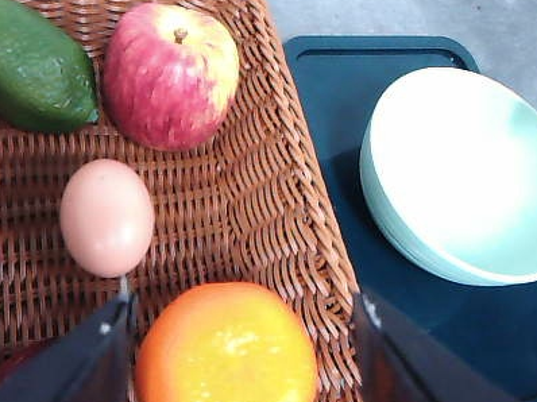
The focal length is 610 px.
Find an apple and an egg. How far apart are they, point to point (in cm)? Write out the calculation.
Apple: at (172, 61), depth ≈ 29.5 cm
Egg: at (105, 207), depth ≈ 28.4 cm
Offset in the image plane ≈ 7.5 cm
Depth offset = 29.5 - 28.4 = 1.1 cm
Total distance = sqrt(offset in the image plane^2 + depth offset^2) = sqrt(7.5^2 + 1.1^2) = 7.6 cm
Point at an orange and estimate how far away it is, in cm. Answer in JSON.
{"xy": [225, 372], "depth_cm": 24.5}
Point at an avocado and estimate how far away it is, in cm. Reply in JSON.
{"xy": [12, 58], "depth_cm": 29.2}
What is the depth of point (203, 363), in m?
0.25
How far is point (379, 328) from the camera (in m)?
0.11
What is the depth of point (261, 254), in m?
0.32
